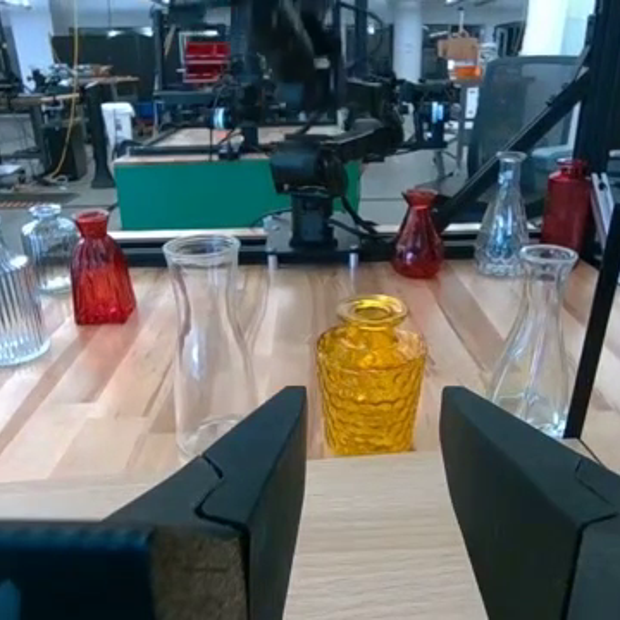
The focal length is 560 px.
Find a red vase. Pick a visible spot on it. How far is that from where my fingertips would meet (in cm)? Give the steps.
Where the fingertips would meet: pixel (382, 412), depth ≈ 11.0 cm
Red vase: pixel (104, 293), depth ≈ 57.5 cm
Forward = object depth - fingertip depth = 57.5 - 11.0 = 46.5 cm
Right of the fingertips ≈ -24.4 cm
Down from the fingertips ≈ -4.1 cm
Straight-line distance = sqrt(forward^2 + right^2 + down^2) = sqrt(46.5^2 + (-24.4)^2 + (-4.1)^2) = 52.7 cm
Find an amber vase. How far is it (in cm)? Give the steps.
Location: (371, 353)
Edges: (319, 375), (421, 375)
Apparent span = 421 - 319 = 102 px
Actual span ≈ 6.5 cm
Depth = focal length * actual span / apparent span = 560 * 6.5 / 102 = 35.7 cm
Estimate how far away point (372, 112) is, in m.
0.788
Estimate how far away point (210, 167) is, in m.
1.638
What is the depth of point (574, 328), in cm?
55.2
